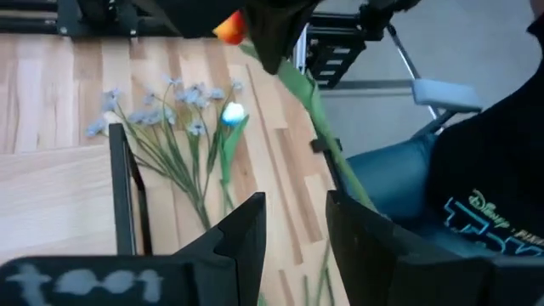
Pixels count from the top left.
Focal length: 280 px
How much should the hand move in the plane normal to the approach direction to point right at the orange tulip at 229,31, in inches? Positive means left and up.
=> [1.8, 2.9]
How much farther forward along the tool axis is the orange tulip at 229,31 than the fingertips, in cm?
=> 13.9
